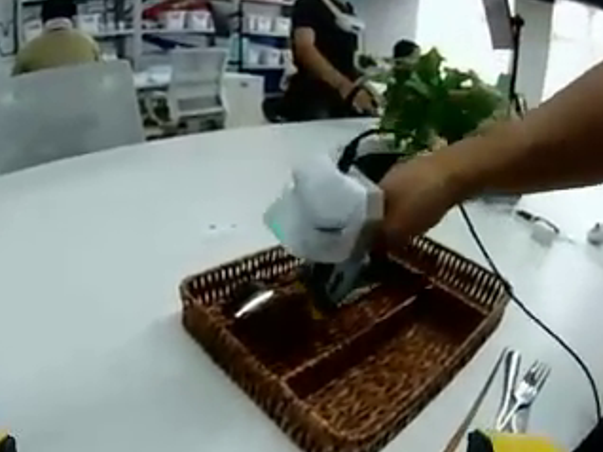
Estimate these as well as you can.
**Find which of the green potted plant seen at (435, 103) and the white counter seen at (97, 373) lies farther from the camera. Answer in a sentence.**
The farther one is the green potted plant.

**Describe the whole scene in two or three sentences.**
A brown wicker tray with a divider sits on a large white table, and someone's arm reaches over it holding a white device with a cable. Some utensils lie on the table beside the tray, and a leafy green plant stands behind it. In the background there are people, white chairs and shelves in a bright room.

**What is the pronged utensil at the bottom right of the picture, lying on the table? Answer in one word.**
Fork

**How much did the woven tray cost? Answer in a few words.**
Can't tell from the photo.

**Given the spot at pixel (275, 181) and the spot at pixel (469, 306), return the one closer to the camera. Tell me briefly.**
the spot at pixel (469, 306)

